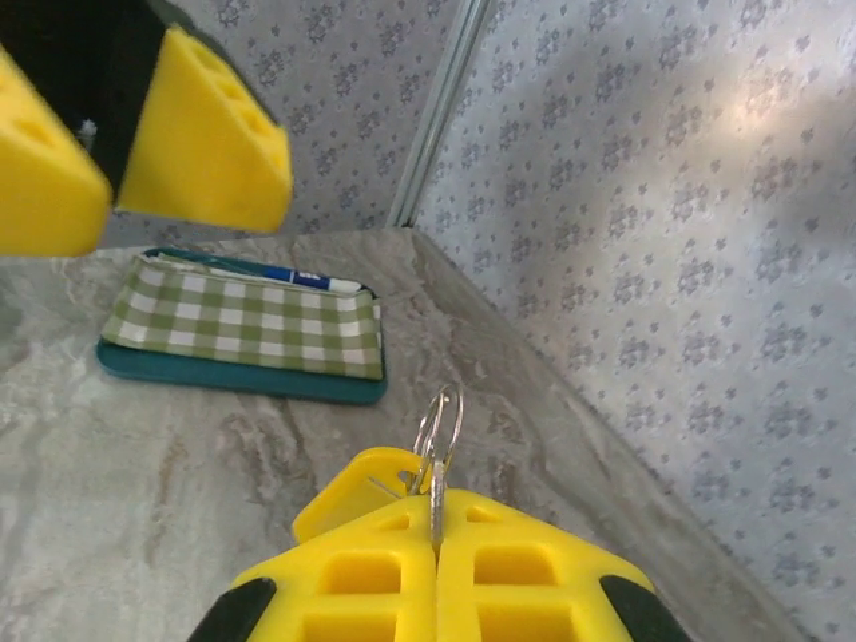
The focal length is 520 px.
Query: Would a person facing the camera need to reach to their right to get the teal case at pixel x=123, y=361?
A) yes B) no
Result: A)
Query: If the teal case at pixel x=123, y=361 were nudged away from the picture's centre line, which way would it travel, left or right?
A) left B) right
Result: A)
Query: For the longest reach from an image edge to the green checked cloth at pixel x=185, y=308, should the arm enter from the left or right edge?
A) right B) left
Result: A)
